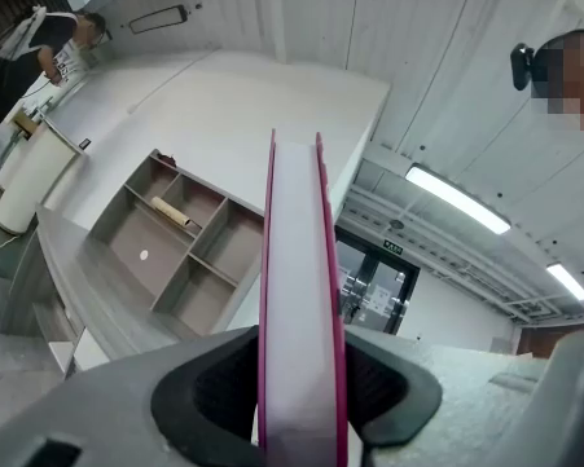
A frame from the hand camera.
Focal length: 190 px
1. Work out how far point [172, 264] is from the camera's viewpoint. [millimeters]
821 mm
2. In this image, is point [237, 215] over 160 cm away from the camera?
no
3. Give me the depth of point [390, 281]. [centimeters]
337.0 cm
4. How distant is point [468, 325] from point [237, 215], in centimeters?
455.7 cm
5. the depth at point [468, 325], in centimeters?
281.1 cm
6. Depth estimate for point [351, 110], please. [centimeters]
115.8 cm
